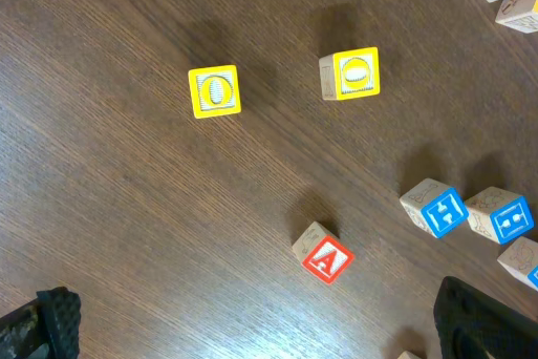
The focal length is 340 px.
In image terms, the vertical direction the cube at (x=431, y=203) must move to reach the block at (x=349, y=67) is up.
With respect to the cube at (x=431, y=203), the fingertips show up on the left side of the frame.
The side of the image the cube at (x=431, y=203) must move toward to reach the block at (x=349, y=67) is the left.
